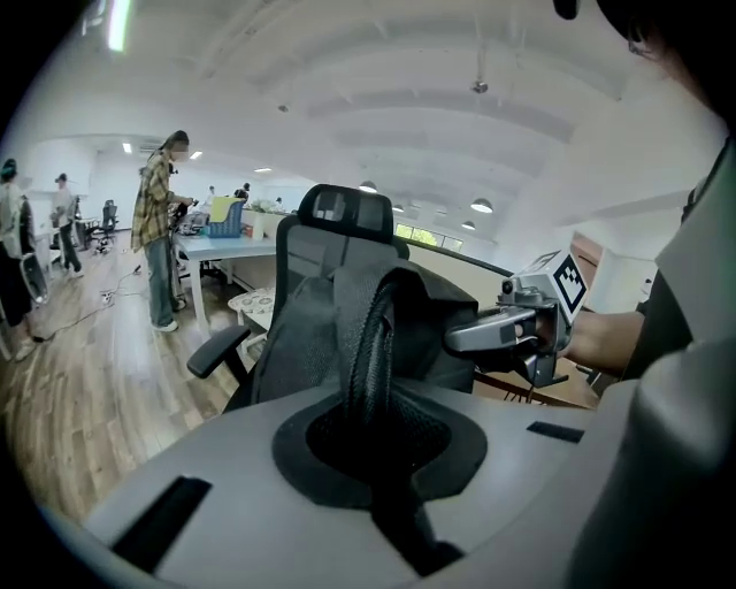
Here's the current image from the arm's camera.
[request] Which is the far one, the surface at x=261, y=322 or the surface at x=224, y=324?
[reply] The surface at x=224, y=324.
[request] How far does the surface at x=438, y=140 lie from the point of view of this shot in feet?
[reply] About 9.1 feet.
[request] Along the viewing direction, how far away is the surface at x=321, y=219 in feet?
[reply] About 2.0 feet.
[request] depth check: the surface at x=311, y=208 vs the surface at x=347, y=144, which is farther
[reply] The surface at x=347, y=144.
